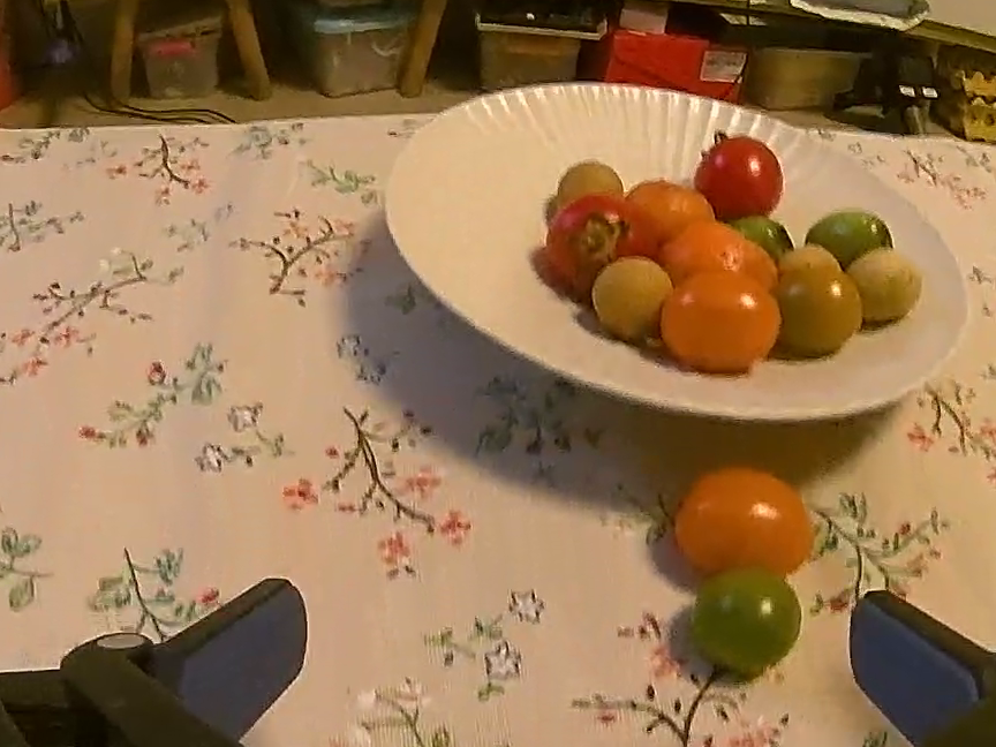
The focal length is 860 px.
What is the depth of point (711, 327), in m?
0.25
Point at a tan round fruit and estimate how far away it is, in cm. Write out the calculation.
Pixel: (633, 291)
Endpoints: (616, 337), (643, 258)
Apparent size = sqrt((643 - 616)^2 + (337 - 258)^2) = 83 px
Real size ≈ 2.6 cm
Depth = focal length * real size / apparent size = 860 * 2.6 / 83 = 26.9 cm
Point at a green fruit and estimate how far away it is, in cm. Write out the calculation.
Pixel: (748, 613)
Endpoints: (721, 668), (769, 572)
Apparent size = sqrt((769 - 721)^2 + (668 - 572)^2) = 107 px
Real size ≈ 2.7 cm
Depth = focal length * real size / apparent size = 860 * 2.7 / 107 = 21.7 cm
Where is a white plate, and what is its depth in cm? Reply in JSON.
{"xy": [473, 181], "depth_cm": 31.5}
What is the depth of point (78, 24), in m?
1.03
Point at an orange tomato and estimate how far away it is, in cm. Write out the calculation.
Pixel: (722, 322)
Endpoints: (661, 322), (779, 322)
Apparent size = 779 - 661 = 118 px
Real size ≈ 3.6 cm
Depth = focal length * real size / apparent size = 860 * 3.6 / 118 = 26.2 cm
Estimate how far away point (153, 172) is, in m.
0.35
